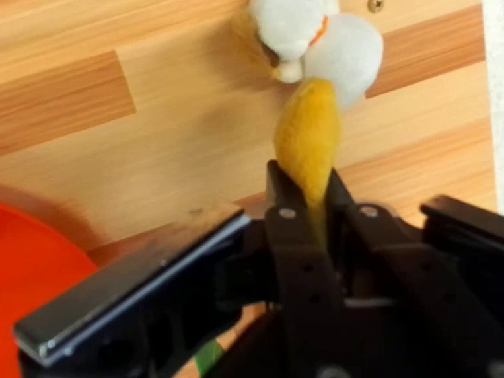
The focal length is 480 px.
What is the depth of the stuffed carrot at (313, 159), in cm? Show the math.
Actual size ≈ 2.0 cm
Opposite edges: (275, 154), (334, 163)
Size in pixels = sqrt((334 - 275)^2 + (163 - 154)^2) = 60 px
Depth = focal length * actual size / size in pixels = 480 * 2.0 / 60 = 16.0 cm
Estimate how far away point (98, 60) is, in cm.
21.4
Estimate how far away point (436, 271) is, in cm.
9.6
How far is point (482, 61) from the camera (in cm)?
24.6
